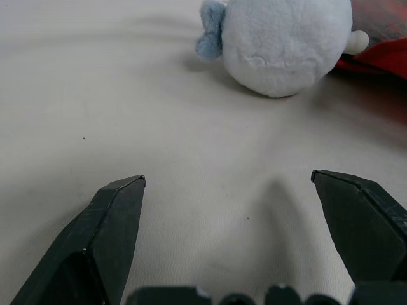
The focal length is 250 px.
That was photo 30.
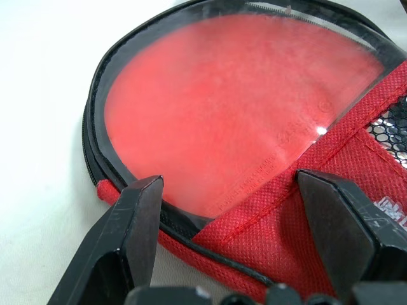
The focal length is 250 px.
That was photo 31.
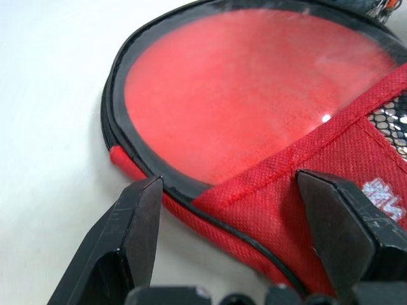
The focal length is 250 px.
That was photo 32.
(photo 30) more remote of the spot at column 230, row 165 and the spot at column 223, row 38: spot at column 223, row 38
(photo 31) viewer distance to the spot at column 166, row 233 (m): 0.10
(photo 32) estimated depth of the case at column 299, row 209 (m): 0.10
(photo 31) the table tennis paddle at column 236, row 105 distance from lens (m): 0.14
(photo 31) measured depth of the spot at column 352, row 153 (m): 0.10
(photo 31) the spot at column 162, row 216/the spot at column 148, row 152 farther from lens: spot at column 148, row 152
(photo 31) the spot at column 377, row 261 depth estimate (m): 0.06
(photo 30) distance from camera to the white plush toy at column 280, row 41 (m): 0.14
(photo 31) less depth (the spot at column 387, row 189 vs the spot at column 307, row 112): spot at column 387, row 189
